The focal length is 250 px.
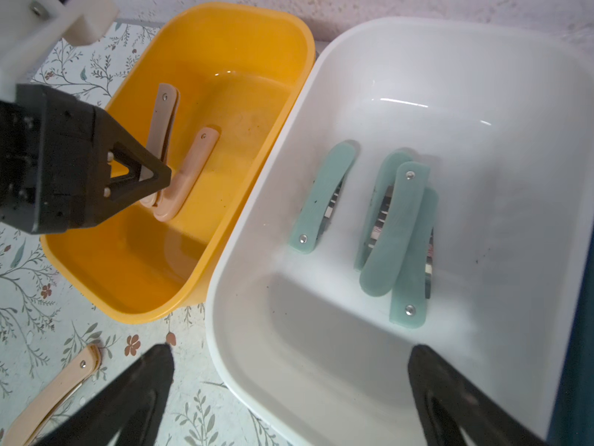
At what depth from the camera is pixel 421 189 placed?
186 mm

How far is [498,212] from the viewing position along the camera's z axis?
18.3cm

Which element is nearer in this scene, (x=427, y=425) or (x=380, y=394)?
(x=427, y=425)

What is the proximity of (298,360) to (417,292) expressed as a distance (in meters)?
0.10

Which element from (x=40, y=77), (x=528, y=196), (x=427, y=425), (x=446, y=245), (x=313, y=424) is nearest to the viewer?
(x=427, y=425)

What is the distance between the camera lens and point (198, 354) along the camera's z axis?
20.8 centimetres

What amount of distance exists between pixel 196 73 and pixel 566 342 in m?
0.34

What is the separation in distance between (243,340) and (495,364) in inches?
5.47

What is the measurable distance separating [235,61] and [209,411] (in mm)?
306

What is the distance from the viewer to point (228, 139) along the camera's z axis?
0.26 meters

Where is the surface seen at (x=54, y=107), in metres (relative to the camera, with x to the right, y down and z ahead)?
(-0.120, -0.053, 0.119)

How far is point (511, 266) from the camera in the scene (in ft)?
0.50

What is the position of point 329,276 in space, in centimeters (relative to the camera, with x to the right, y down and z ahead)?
(2.6, 3.9, 20.0)

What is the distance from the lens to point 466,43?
171 millimetres

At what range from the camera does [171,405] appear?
20.2 cm

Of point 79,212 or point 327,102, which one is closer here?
point 79,212

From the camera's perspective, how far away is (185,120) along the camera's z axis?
0.28m
